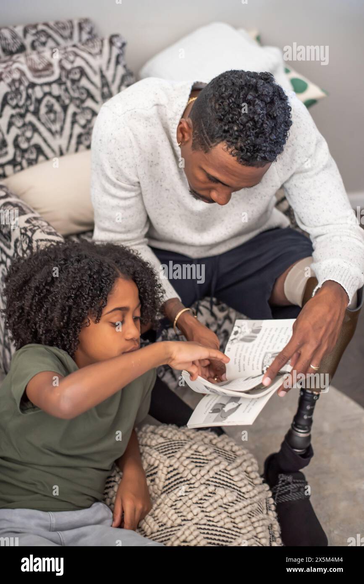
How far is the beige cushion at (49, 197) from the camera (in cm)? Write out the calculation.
Edges: (2, 183), (91, 183)
Actual size: about 29.7 cm
Size in pixels = 91 - 2 = 89 px
Focal length: about 560 px
Distance from the camera = focal length * actual size / size in pixels = 560 * 29.7 / 89 = 186.9 cm
